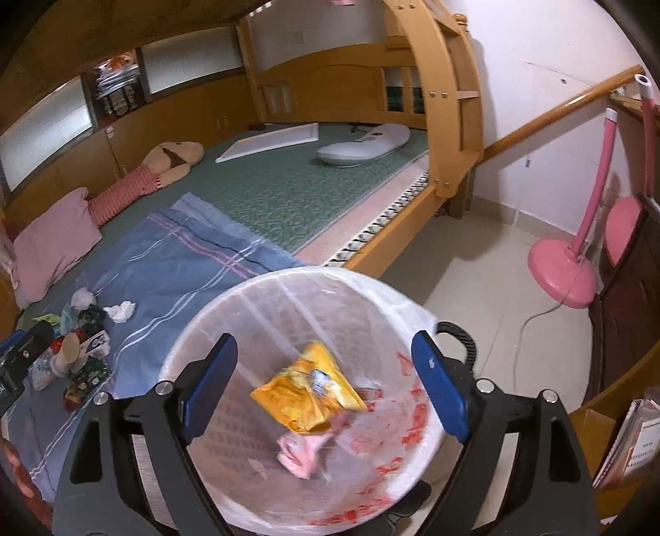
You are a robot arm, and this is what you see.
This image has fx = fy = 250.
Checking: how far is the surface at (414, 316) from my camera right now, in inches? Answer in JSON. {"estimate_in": 8.8}
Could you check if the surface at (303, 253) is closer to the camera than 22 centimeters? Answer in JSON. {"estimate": false}
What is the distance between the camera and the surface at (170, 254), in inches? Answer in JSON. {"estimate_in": 20.1}
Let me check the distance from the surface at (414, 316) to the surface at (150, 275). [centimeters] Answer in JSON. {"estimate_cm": 52.7}
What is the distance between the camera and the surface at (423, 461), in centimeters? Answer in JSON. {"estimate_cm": 12.7}
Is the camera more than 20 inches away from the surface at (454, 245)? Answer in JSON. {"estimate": true}
